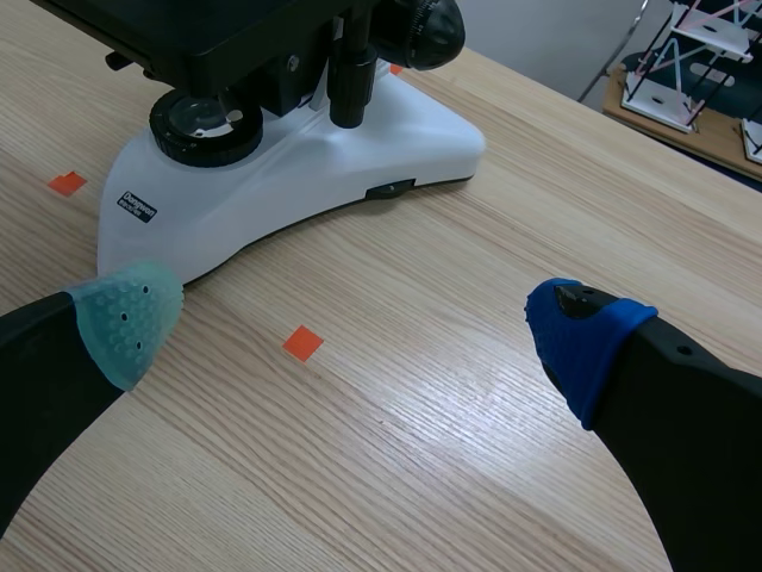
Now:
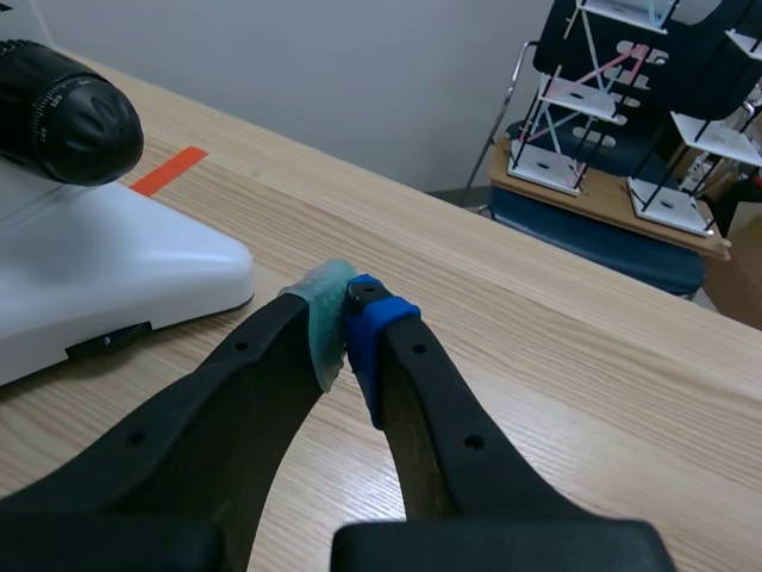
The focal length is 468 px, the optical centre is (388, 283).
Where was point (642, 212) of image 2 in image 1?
[753, 155]
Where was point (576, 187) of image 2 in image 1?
[689, 125]
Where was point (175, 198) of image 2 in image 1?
hidden
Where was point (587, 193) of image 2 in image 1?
[698, 131]
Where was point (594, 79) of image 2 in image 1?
[731, 12]
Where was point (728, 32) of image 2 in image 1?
out of view
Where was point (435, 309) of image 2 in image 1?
[604, 199]
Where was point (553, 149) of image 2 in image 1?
[671, 84]
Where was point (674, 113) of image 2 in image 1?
out of view
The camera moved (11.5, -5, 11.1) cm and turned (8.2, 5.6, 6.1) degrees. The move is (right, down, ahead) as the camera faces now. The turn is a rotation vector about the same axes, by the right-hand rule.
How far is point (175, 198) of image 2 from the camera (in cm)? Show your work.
Same point in image 1: hidden, so can't triangulate
Estimated depth ≈ 36.8 cm
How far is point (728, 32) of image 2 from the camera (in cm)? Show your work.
Same point in image 1: out of view, so can't triangulate
Estimated depth ≈ 82.6 cm
